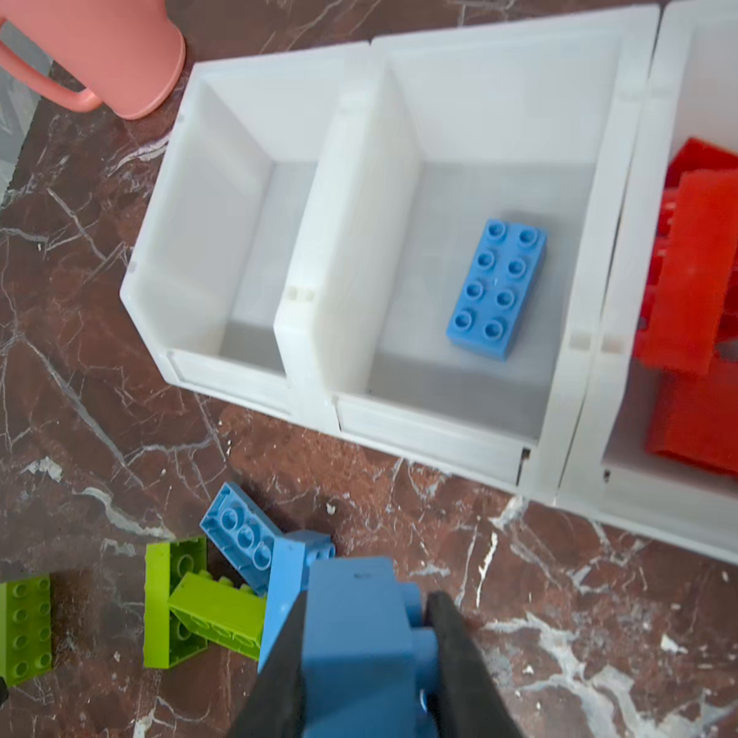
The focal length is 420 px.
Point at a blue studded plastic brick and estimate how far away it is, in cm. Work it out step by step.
Position in the image: (495, 290)
Endpoints: (474, 352), (518, 224)
Size in the image = √((518 - 474)² + (352 - 224)²) = 135 px
Physical size ≈ 6.6 cm
Distance = focal length × physical size / size in the image = 420 × 6.6 / 135 = 20.5 cm
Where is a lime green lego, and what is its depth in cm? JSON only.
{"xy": [16, 601], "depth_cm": 30.0}
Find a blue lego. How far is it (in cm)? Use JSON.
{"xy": [303, 547], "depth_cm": 21.8}
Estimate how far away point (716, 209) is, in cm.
13.9
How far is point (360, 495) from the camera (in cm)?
24.4
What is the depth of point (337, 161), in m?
0.196
